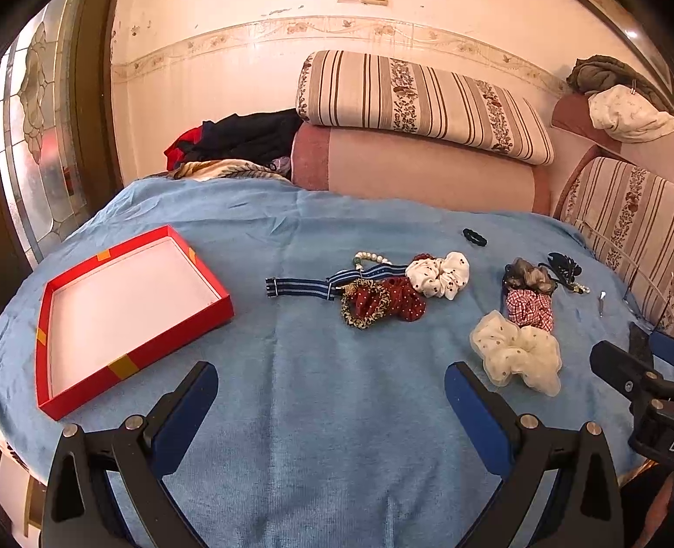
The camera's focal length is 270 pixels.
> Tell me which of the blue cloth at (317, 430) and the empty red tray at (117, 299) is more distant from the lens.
The empty red tray
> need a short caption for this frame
Hair accessories and an open red box laid out on a blue-covered surface in front of robot grippers.
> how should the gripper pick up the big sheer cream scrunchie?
Pinch a fold of the fabric gently and lift straight up so the thin material doesn't snag.
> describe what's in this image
Scrunchies and other small accessories lie on a blue cloth next to an empty red-rimmed box, with striped cushions behind and black gripper parts in the foreground.
